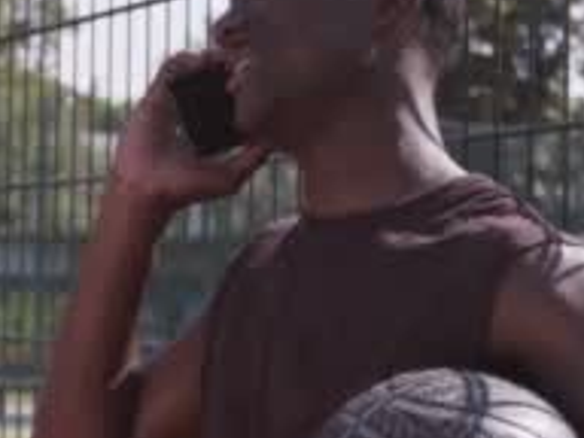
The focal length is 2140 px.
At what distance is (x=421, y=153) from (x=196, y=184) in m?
0.35

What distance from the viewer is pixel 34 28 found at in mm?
3604

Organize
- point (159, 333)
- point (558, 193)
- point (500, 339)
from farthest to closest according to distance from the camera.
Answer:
point (159, 333) → point (558, 193) → point (500, 339)

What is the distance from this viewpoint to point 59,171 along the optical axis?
141 inches

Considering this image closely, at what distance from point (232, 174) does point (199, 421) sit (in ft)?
0.93

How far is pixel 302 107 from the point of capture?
2081 mm

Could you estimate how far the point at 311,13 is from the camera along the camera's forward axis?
80.7 inches

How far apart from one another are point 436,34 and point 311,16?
154 mm

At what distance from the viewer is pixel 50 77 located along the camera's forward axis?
3587 mm

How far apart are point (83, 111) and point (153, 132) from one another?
114cm

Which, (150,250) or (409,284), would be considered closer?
(409,284)

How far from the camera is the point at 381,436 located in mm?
1750

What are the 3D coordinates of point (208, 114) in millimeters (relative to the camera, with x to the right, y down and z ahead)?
(-93, -117, 2381)

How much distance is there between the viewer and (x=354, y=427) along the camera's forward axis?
5.84ft

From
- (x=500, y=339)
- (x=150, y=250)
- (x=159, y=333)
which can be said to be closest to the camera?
(x=500, y=339)

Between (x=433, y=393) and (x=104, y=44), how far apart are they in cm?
175

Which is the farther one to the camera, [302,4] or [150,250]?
[150,250]

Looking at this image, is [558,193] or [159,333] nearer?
[558,193]

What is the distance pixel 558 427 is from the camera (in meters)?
1.76

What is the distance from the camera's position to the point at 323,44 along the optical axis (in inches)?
80.8

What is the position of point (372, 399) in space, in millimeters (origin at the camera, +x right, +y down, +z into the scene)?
(68, 152, 1796)

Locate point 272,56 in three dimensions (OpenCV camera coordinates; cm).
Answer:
(-2, -16, 207)

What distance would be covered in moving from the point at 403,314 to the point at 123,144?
56 cm
